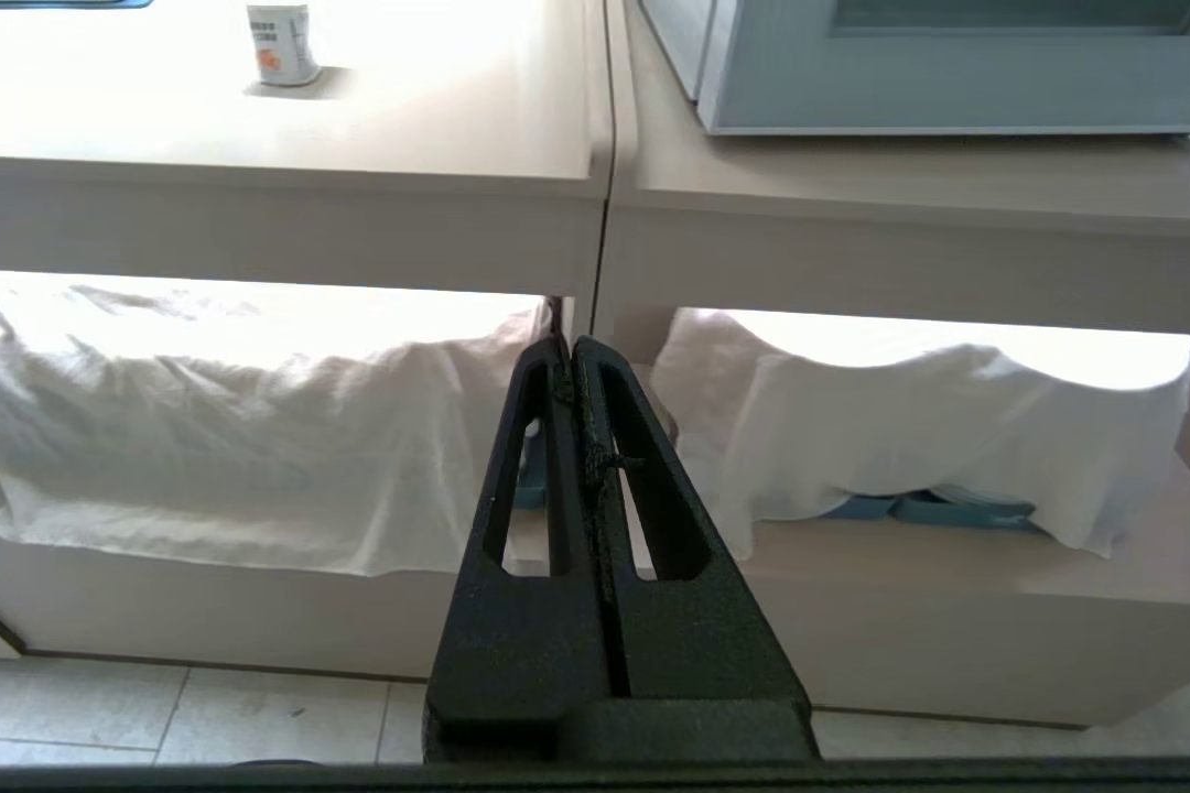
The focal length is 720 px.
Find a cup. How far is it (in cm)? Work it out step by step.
Location: (280, 41)
Edge pixels: (255, 50), (307, 39)
Apparent size = sqrt((307 - 255)^2 + (50 - 39)^2) = 53 px
Real size ≈ 4.1 cm
Depth = focal length * real size / apparent size = 720 * 4.1 / 53 = 55.7 cm
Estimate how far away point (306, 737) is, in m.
1.097
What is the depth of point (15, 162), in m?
0.488
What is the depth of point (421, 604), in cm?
93.5
